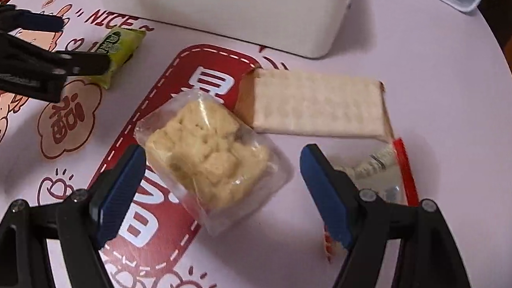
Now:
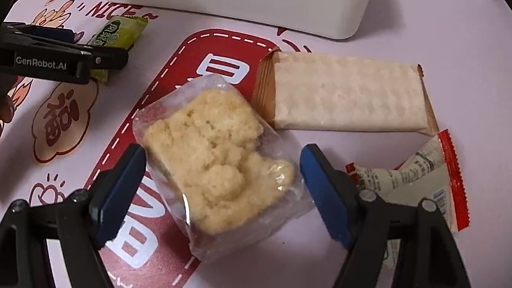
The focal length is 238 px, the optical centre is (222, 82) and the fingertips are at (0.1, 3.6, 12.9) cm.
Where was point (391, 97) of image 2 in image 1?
[352, 109]
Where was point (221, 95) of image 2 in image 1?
[208, 105]
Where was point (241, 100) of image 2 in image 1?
[226, 109]
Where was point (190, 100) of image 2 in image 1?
[182, 108]
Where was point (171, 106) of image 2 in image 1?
[168, 113]
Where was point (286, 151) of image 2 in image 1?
[265, 151]
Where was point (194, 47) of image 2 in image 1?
[186, 60]
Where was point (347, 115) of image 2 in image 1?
[313, 122]
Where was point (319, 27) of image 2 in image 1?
[295, 47]
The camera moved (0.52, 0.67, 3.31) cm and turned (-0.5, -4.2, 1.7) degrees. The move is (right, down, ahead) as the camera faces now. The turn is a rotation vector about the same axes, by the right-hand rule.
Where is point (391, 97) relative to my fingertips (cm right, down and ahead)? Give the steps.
Match in image 1: (352, 109)
Lens distortion: too large to triangulate
Estimated depth ≈ 12.5 cm
Right of the camera ≈ 10.8 cm
Down from the camera ≈ 1.0 cm
From the fingertips = (right, down, depth) - fingertips = (10.8, 1.0, 12.5) - (0.1, 3.6, 12.9) = (10.7, -2.6, -0.4) cm
Between the fingers? no
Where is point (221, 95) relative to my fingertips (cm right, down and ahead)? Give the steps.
Match in image 1: (208, 105)
Lens distortion: small
Corrected for the turn = (208, 105) rotated by (0.5, 4.2, -1.7) degrees = (226, 103)
Shift in y = 103 - 95 = 8 px, too small to triangulate
Estimated depth ≈ 12.8 cm
Right of the camera = (x - centre x) × depth / focal length = (221 - 222) × 12.8 / 238 = -0.1 cm
Down from the camera = (y - centre y) × depth / focal length = (95 - 82) × 12.8 / 238 = 0.7 cm
From the fingertips = (right, down, depth) - fingertips = (-0.1, 0.7, 12.8) - (0.1, 3.6, 12.9) = (-0.2, -2.9, -0.1) cm
Between the fingers? no
